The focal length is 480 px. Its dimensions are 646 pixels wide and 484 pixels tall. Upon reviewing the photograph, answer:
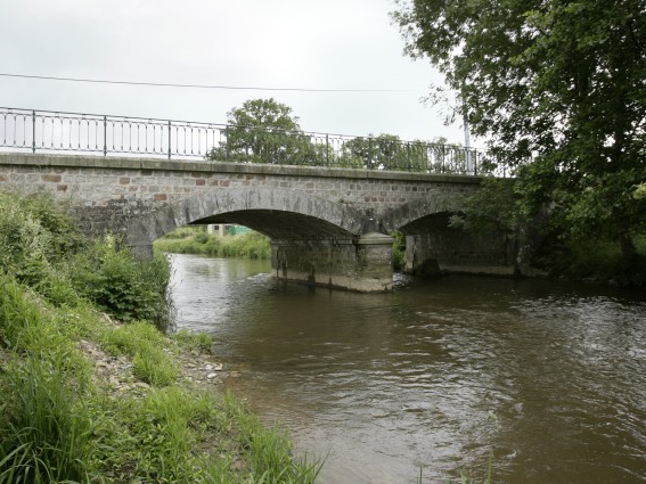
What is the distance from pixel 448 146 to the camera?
14714 millimetres

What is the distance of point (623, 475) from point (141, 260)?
766 cm

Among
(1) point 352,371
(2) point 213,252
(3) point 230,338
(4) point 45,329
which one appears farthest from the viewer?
(2) point 213,252

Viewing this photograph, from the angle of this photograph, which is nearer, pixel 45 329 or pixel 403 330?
pixel 45 329

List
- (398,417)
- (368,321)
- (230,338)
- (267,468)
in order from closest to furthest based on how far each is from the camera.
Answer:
(267,468) → (398,417) → (230,338) → (368,321)

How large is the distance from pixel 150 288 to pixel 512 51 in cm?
937

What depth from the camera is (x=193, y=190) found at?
964 cm

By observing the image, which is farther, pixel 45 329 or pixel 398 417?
pixel 398 417

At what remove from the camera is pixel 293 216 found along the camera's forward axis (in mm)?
12215

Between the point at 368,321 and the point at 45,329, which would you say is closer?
the point at 45,329

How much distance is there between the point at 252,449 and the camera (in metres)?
3.06

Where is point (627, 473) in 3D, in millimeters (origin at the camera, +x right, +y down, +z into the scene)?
(2089, 1600, 3532)

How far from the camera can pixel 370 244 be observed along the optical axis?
40.1 feet

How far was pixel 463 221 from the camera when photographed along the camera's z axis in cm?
1329

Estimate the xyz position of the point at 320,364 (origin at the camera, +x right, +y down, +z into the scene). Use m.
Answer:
(-0.04, 1.56, 6.10)

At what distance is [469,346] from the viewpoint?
7075 millimetres

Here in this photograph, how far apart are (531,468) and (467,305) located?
24.4ft

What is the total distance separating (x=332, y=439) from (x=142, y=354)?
1.94m

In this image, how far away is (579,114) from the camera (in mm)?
8205

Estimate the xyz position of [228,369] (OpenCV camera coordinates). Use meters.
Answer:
(-1.15, 1.54, 5.70)

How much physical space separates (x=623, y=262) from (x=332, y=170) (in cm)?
775

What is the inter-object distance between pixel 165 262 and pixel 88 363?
17.6 feet

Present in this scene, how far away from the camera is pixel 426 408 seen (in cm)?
465
